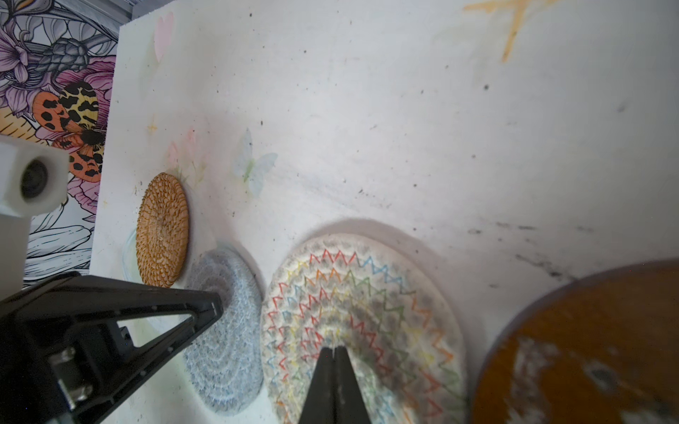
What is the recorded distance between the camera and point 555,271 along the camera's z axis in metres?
0.072

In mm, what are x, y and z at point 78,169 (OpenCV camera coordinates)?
(-449, -92, 421)

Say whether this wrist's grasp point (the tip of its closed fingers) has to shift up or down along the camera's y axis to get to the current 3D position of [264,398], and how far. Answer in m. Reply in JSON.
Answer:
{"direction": "down", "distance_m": 0.047}

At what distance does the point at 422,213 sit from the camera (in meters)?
0.095

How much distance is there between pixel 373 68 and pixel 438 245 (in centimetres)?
8.1

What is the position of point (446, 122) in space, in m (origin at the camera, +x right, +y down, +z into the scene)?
(0.043, -0.036, 0.091)

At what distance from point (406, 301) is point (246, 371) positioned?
0.365ft

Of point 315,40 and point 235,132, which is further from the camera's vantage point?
point 235,132

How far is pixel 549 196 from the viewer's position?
0.073 metres

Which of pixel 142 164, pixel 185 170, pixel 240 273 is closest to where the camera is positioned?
pixel 240 273

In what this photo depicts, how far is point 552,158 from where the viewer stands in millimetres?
73

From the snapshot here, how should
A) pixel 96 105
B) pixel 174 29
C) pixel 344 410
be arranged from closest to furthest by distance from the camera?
pixel 344 410 < pixel 174 29 < pixel 96 105

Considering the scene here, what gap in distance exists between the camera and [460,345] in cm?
8.1

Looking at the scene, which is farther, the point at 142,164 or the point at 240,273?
the point at 142,164

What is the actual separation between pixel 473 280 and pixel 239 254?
0.139 meters

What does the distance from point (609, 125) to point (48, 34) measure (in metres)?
0.629

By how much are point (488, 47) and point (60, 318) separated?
208 millimetres

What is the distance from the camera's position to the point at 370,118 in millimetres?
110

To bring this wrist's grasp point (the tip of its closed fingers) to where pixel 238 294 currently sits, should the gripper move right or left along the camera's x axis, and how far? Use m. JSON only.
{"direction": "left", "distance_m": 0.059}

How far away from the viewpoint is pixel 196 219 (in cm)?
20.1

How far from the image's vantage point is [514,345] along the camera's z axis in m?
0.068

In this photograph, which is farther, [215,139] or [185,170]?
[185,170]

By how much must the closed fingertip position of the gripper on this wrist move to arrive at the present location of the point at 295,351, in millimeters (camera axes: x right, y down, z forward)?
(-18, 11, 28)

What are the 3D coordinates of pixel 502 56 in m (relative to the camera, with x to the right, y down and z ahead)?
(0.058, -0.054, 0.082)

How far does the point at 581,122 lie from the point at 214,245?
20.4 cm

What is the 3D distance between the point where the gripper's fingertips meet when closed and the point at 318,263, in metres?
0.040

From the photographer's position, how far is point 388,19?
0.106m
